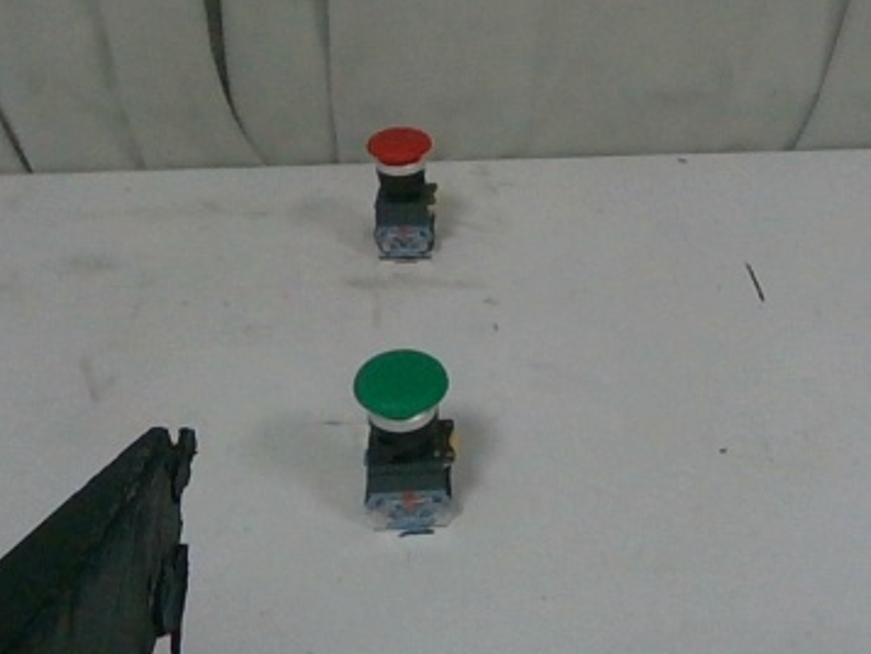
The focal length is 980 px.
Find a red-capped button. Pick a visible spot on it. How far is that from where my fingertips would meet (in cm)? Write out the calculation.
Where the fingertips would meet: at (539, 433), depth ~ 10.0 cm
Red-capped button: at (398, 147), depth ~ 57.5 cm
Ahead = object depth - fingertip depth = 57.5 - 10.0 = 47.5 cm
Right of the fingertips ~ -4.6 cm
Down from the fingertips ~ -6.2 cm
Distance = sqrt(ahead**2 + right**2 + down**2) = sqrt(47.5**2 + (-4.6)**2 + (-6.2)**2) = 48.1 cm
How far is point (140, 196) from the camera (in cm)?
68.6
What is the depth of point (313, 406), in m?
0.49
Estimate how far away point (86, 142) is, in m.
0.70
